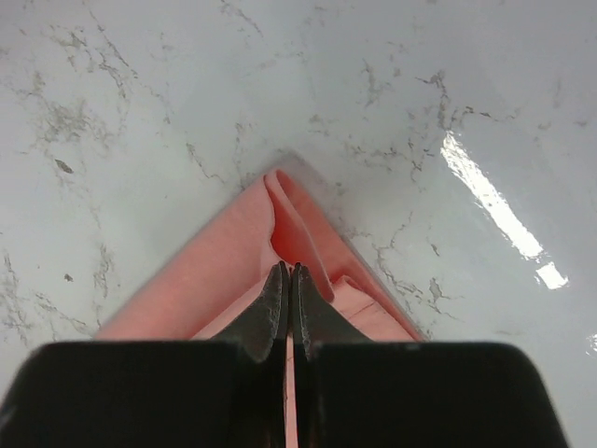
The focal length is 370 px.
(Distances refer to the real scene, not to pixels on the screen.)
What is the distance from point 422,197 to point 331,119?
5.5cm

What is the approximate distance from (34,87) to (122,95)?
0.062 m

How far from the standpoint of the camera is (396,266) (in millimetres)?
183

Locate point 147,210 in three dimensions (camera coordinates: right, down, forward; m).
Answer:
(-0.088, -0.009, 0.215)

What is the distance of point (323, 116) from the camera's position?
17.0cm

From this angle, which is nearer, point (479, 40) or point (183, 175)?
point (479, 40)

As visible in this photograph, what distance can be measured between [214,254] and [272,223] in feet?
0.152

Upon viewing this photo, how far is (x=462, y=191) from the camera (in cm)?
16.4

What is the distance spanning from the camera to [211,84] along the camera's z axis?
18.1 centimetres

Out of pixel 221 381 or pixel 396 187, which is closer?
pixel 221 381

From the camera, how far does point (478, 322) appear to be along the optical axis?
0.180m

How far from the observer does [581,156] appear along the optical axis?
5.77 inches

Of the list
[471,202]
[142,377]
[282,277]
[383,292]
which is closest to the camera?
[142,377]

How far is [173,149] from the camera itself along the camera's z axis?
0.198 metres

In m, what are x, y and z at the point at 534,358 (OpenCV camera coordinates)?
(0.118, 0.066, 0.178)

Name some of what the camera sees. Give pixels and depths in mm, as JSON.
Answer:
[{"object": "cloth", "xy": [290, 225], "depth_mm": 177}]

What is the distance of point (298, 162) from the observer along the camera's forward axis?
181 mm

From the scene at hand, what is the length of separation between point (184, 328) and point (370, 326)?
0.385 feet
